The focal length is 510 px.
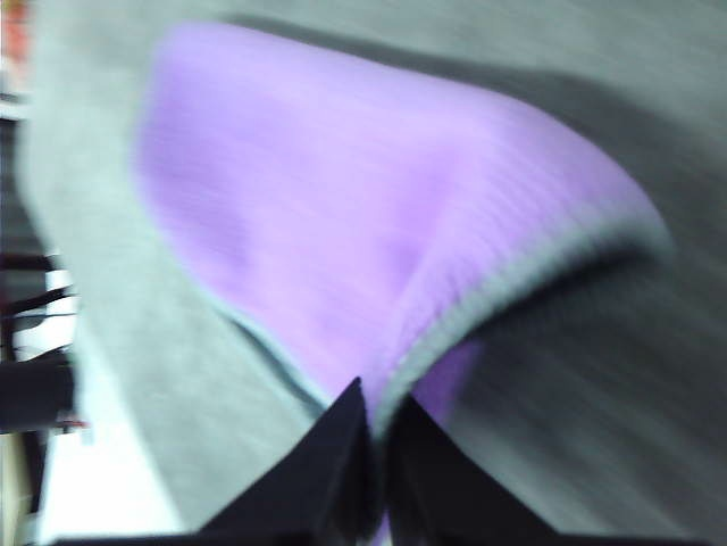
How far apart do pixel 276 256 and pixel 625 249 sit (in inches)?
4.86

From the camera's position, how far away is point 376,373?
0.343 ft

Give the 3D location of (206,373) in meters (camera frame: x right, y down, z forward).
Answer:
(-0.084, 0.051, 0.258)

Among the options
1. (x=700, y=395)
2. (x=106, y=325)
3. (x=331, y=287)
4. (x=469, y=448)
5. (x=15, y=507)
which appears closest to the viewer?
(x=700, y=395)

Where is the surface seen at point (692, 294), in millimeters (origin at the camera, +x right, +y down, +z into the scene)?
(62, 4, 100)

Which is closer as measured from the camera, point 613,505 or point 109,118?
point 613,505

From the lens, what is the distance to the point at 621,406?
0.11 m

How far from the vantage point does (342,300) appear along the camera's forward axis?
0.548 feet

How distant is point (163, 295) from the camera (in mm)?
303

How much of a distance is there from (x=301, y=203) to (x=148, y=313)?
186 millimetres

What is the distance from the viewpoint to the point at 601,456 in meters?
0.11

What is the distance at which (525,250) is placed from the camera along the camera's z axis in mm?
111

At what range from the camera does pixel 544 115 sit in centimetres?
12.2

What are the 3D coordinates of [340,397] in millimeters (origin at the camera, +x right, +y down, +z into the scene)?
(-7, 28, 113)

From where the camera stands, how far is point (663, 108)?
4.11 inches

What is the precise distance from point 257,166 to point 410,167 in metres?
0.08

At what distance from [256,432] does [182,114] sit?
0.466 feet

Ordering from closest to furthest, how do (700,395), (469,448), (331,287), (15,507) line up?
(700,395), (469,448), (331,287), (15,507)

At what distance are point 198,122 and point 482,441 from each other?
0.569 ft

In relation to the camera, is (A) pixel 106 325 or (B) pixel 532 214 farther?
(A) pixel 106 325

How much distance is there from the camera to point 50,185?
0.54m

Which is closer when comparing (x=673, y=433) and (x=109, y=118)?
(x=673, y=433)
